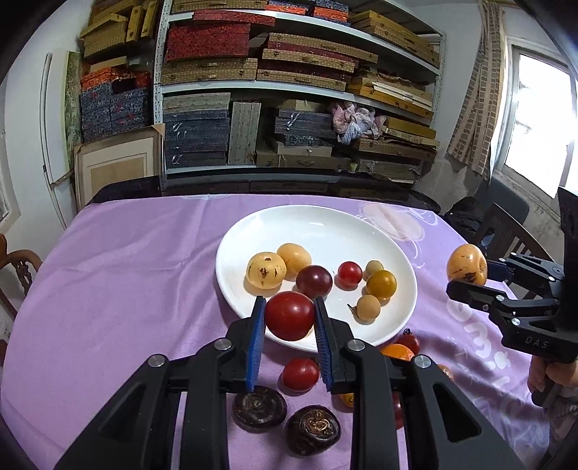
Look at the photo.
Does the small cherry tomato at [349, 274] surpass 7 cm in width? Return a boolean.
false
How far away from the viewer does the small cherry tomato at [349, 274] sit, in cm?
about 26.4 cm
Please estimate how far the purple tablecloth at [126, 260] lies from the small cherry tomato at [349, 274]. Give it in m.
about 0.319 m
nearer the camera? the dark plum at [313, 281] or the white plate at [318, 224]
the dark plum
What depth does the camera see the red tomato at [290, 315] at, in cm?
about 10.5 cm
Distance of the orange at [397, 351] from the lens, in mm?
about 171 mm
